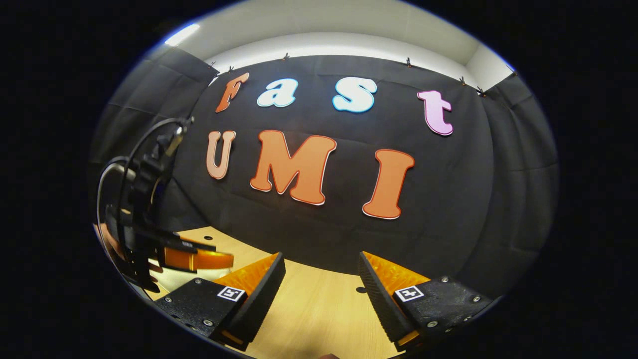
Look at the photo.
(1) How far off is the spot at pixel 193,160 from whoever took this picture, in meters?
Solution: 0.832 m from the camera.
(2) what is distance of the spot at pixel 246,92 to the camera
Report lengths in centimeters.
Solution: Estimated at 72.6 cm.
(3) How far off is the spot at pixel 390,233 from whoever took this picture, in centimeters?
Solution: Its depth is about 57.5 cm.
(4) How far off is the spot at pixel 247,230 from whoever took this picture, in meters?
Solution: It's about 0.744 m away.
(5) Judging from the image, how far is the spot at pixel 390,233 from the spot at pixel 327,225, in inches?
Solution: That's roughly 10.4 in.
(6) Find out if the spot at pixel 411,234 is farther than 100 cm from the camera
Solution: no
